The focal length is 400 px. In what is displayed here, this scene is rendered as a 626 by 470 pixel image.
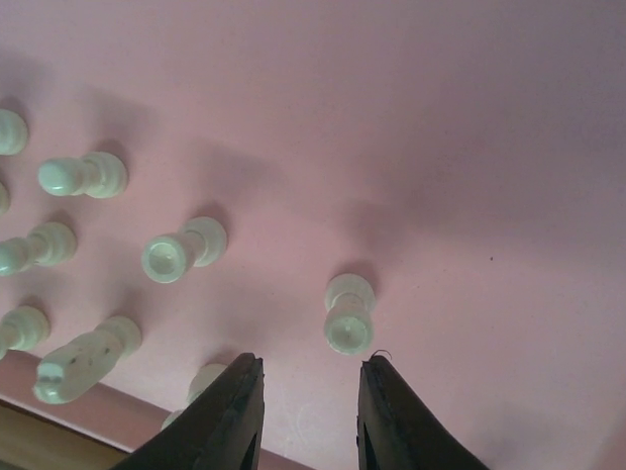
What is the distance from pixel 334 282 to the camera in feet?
0.444

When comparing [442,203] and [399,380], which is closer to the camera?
[399,380]

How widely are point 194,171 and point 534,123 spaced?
110mm

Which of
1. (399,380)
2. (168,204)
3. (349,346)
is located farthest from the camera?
(168,204)

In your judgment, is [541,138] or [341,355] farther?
[341,355]

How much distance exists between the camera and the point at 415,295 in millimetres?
134

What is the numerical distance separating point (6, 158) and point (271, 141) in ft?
0.321

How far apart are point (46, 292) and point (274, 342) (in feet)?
0.294

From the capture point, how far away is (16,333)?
0.461ft

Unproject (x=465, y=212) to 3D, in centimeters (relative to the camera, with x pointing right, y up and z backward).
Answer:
(4.9, 0.7, -12.8)

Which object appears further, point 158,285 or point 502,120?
point 158,285

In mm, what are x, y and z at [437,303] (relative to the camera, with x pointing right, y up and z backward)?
(42, -23, -134)

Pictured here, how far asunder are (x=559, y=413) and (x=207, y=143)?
15.3 cm

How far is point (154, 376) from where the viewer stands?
0.496ft

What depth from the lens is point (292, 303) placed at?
14.0 centimetres

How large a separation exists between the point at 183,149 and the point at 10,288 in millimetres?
90

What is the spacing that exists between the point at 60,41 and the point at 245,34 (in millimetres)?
64

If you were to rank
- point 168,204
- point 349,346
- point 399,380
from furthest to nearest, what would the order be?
point 168,204 > point 349,346 > point 399,380

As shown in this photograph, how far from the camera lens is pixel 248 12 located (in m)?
0.123

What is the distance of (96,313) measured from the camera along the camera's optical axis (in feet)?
0.488

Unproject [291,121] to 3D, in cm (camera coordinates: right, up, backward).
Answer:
(-0.7, 3.7, -12.8)

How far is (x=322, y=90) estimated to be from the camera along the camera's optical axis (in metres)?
0.125

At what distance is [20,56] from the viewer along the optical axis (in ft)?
0.438
